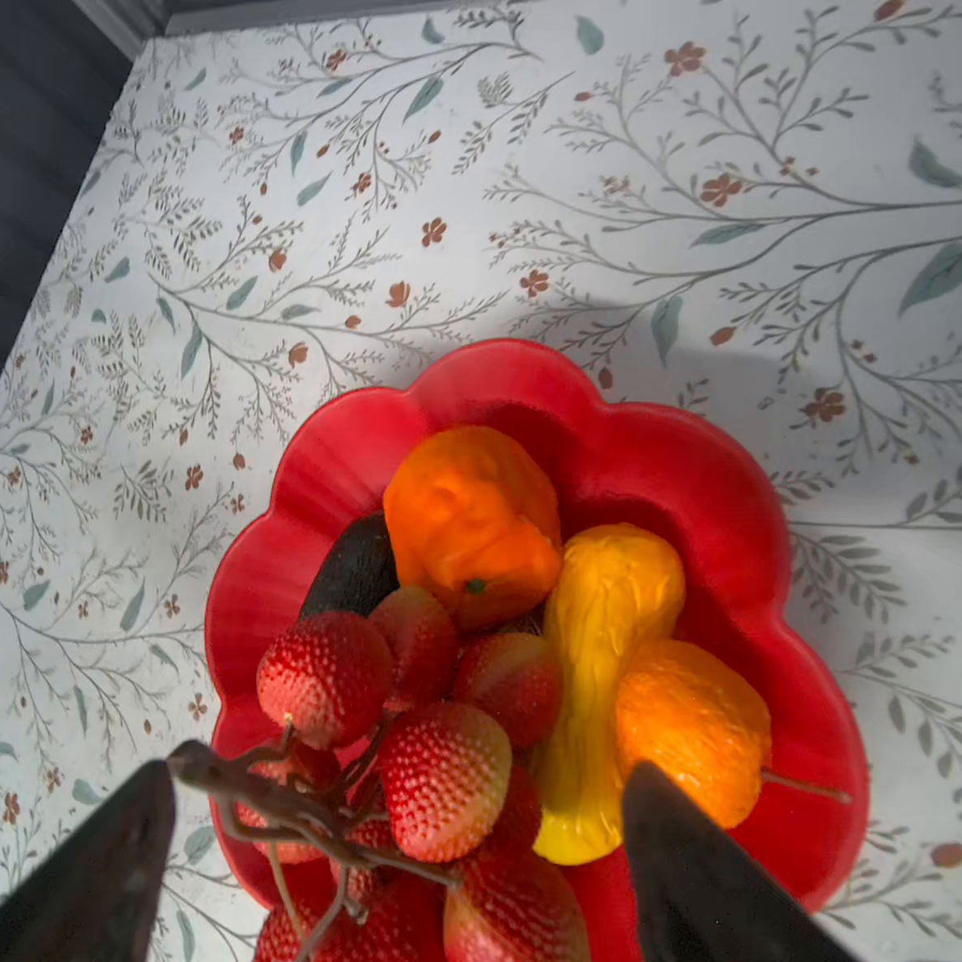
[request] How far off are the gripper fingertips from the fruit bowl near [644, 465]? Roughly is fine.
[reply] 16 cm
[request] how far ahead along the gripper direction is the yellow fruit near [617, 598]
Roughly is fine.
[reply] 10 cm
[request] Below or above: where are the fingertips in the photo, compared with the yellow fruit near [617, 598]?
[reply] Below
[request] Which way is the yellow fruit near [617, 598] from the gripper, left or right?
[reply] Right
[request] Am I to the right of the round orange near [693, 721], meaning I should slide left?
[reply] No
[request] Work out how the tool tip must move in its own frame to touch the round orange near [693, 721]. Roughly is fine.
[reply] Right 9 cm, down 5 cm, forward 5 cm
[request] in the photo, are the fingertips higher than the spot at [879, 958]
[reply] Yes
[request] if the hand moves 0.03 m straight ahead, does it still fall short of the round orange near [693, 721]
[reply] Yes
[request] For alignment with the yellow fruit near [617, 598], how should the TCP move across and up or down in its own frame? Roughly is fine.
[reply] Right 8 cm, down 4 cm
